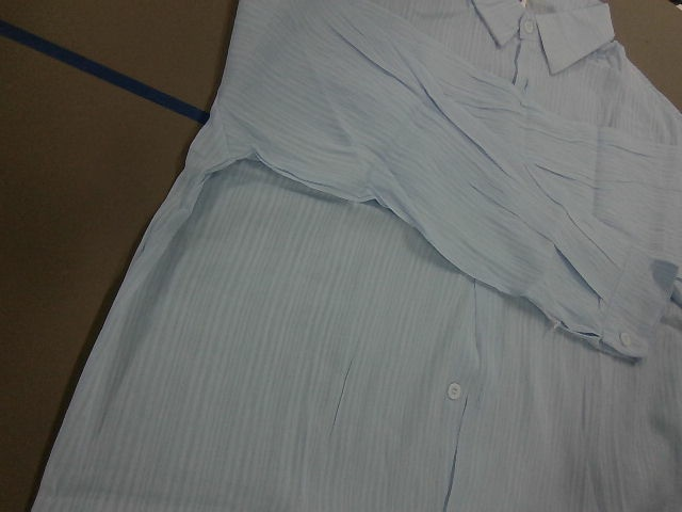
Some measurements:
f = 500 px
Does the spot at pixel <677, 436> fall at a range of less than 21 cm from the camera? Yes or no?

No

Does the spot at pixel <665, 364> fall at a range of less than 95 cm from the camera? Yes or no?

Yes

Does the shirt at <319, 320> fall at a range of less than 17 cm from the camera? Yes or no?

No

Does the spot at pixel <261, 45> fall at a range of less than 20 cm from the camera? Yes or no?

No

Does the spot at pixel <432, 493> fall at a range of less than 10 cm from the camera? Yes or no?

No

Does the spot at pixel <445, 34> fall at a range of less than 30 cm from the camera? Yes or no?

No

